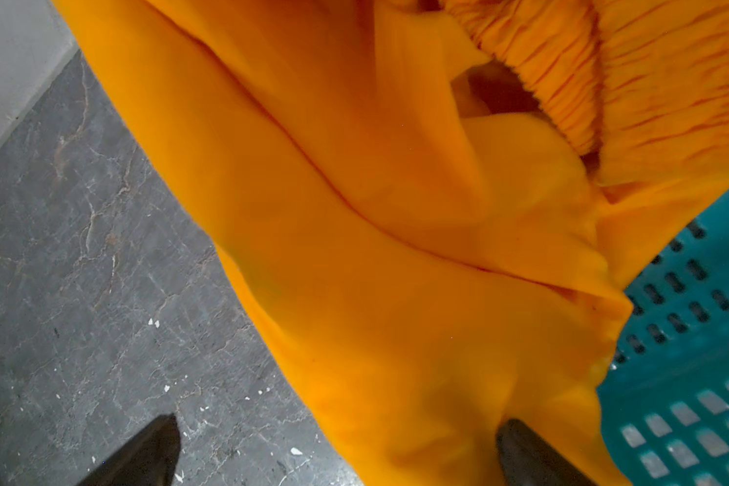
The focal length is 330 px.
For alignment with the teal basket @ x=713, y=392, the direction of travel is right.
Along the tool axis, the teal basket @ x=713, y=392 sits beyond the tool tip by 3 centimetres.
